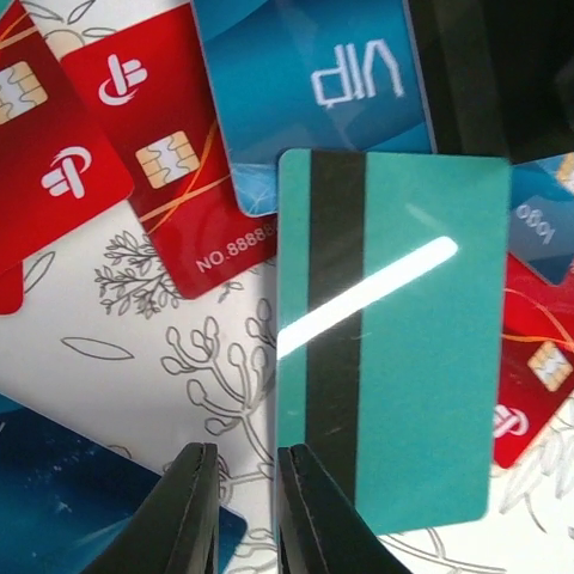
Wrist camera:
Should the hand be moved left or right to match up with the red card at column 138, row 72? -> Left.
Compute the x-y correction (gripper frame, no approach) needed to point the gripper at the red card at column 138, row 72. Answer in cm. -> 2.3 centimeters left, 6.7 centimeters up.
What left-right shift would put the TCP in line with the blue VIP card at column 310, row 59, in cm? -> 1.2 centimeters right.
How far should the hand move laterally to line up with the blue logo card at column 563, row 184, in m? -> 0.076 meters right.
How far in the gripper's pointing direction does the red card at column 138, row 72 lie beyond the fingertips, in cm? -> 3.8 centimeters.
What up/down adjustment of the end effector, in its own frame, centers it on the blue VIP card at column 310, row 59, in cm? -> 6.9 centimeters up.
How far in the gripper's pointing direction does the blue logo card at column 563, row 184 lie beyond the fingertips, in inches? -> 2.1 inches.
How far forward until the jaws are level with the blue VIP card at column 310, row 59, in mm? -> 45 millimeters.
